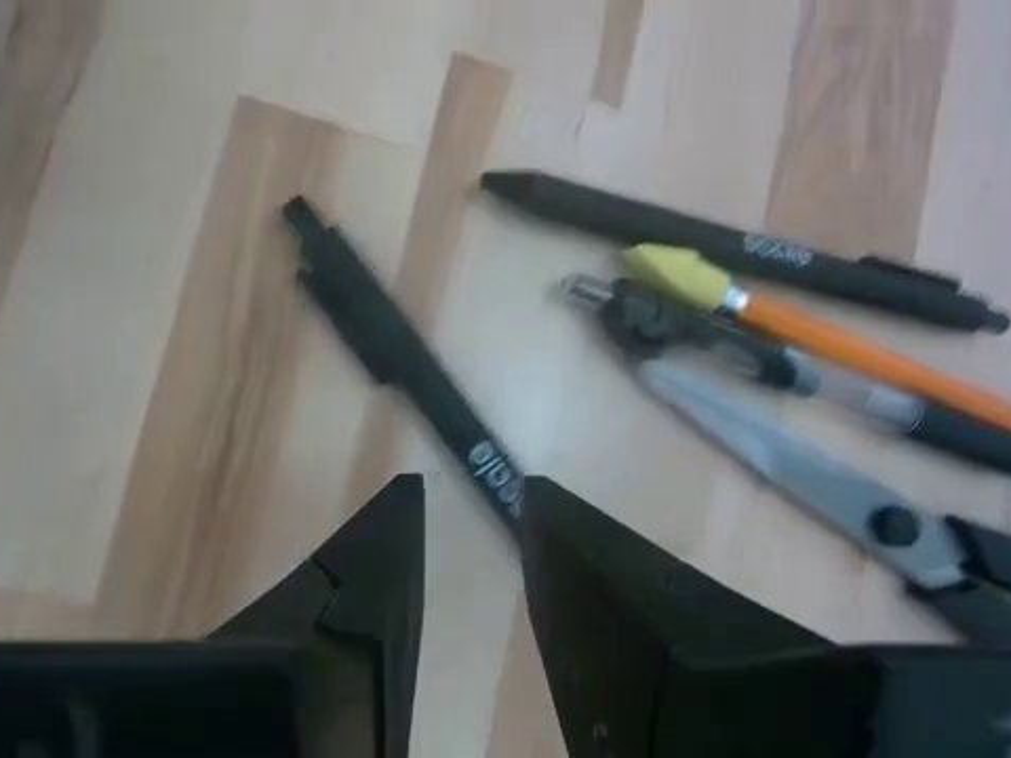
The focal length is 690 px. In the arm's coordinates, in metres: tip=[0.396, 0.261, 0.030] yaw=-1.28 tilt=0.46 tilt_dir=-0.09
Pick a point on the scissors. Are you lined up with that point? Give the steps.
Scissors: at (976, 569)
Going straight down, the gripper lands at: (425, 480)
Error right in the image ≈ 0.142 m
Error up in the image ≈ -0.024 m
Image right, in the arm's axes = (cos(yaw), sin(yaw)) = (cos(-1.28), sin(-1.28)) = (0.287, -0.958)
Image up, in the arm's axes = (-sin(yaw), cos(yaw)) = (0.958, 0.287)
Move = error right × image right + error up × image up = 0.142 × (0.287, -0.958) + (-0.024) × (0.958, 0.287) = (0.018, -0.143) m
New position = tip + move = (0.396, 0.261) + (0.018, -0.143) = (0.414, 0.118) m
Distance to move = √(0.018² + (-0.143)²) = 0.144 m
Lined up (within 0.02 m)? 0.144 ≥ 0.02, so no
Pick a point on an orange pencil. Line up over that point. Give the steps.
Orange pencil: at (670, 266)
Going straight down, the gripper lands at: (425, 480)
Error right in the image ≈ 0.058 m
Error up in the image ≈ 0.050 m
Image right, in the arm's axes = (cos(yaw), sin(yaw)) = (cos(-1.28), sin(-1.28)) = (0.287, -0.958)
Image up, in the arm's axes = (-sin(yaw), cos(yaw)) = (0.958, 0.287)
Move = error right × image right + error up × image up = 0.058 × (0.287, -0.958) + 0.050 × (0.958, 0.287) = (0.065, -0.041) m
New position = tip + move = (0.396, 0.261) + (0.065, -0.041) = (0.461, 0.220) m
Distance to move = √(0.065² + (-0.041)²) = 0.077 m
Lined up before moving (within 0.02 m)? 0.077 ≥ 0.02, so no
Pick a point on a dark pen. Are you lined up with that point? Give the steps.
Dark pen: at (647, 323)
Going straight down, the gripper lands at: (425, 480)
Error right in the image ≈ 0.050 m
Error up in the image ≈ 0.036 m
Image right, in the arm's axes = (cos(yaw), sin(yaw)) = (cos(-1.28), sin(-1.28)) = (0.287, -0.958)
Image up, in the arm's axes = (-sin(yaw), cos(yaw)) = (0.958, 0.287)
Move = error right × image right + error up × image up = 0.050 × (0.287, -0.958) + 0.036 × (0.958, 0.287) = (0.049, -0.038) m
New position = tip + move = (0.396, 0.261) + (0.049, -0.038) = (0.445, 0.223) m
Distance to move = √(0.049² + (-0.038)²) = 0.062 m
Lined up (within 0.02 m)? 0.062 ≥ 0.02, so no
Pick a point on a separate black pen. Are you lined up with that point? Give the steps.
Separate black pen: at (877, 283)
Going straight down, the gripper lands at: (425, 480)
Error right in the image ≈ 0.116 m
Error up in the image ≈ 0.049 m
Image right, in the arm's axes = (cos(yaw), sin(yaw)) = (cos(-1.28), sin(-1.28)) = (0.287, -0.958)
Image up, in the arm's axes = (-sin(yaw), cos(yaw)) = (0.958, 0.287)
Move = error right × image right + error up × image up = 0.116 × (0.287, -0.958) + 0.049 × (0.958, 0.287) = (0.080, -0.097) m
New position = tip + move = (0.396, 0.261) + (0.080, -0.097) = (0.476, 0.164) m
Distance to move = √(0.080² + (-0.097)²) = 0.126 m
Lined up (within 0.02 m)? 0.126 ≥ 0.02, so no
